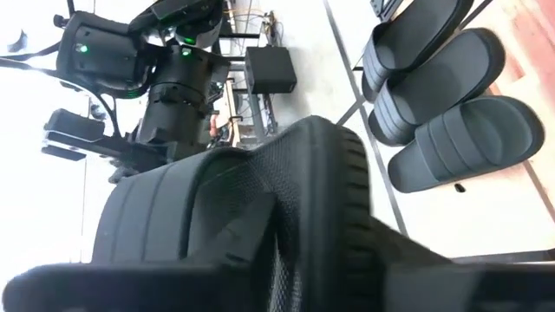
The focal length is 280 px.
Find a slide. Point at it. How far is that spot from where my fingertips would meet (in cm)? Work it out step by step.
Where the fingertips would meet: pixel (305, 207), depth: about 11.0 cm
Slide: pixel (484, 137), depth: about 34.1 cm
Ahead = object depth - fingertip depth = 34.1 - 11.0 = 23.1 cm
Right of the fingertips: about 24.2 cm
Down from the fingertips: about -4.5 cm
Distance = sqrt(ahead^2 + right^2 + down^2) = sqrt(23.1^2 + 24.2^2 + (-4.5)^2) = 33.8 cm
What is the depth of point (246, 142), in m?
3.695
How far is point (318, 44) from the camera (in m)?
3.025
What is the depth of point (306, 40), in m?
3.297
